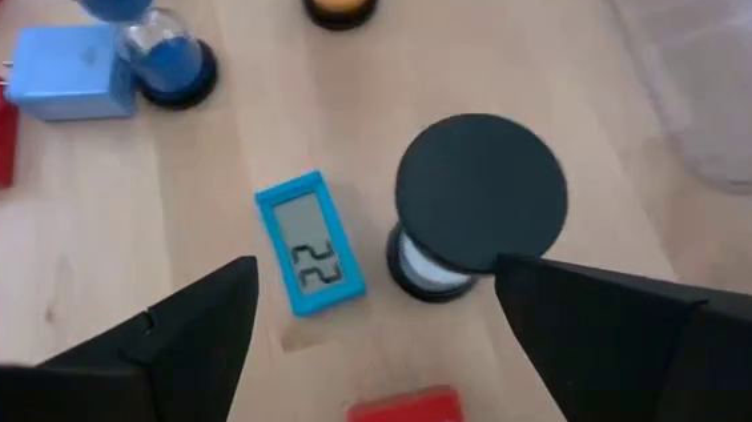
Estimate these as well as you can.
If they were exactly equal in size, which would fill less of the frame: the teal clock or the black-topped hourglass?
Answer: The teal clock
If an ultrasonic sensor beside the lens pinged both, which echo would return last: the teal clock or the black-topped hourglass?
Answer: The teal clock
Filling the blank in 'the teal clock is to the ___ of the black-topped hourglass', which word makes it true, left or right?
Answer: Left
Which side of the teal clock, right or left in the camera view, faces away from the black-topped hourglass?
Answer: Left
